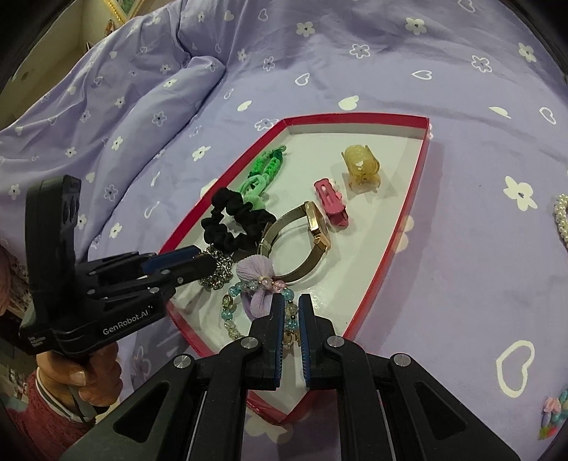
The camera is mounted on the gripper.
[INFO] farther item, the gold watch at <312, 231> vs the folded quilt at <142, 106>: the folded quilt
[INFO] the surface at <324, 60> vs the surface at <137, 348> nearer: the surface at <137, 348>
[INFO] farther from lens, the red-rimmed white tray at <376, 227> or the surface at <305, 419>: the red-rimmed white tray at <376, 227>
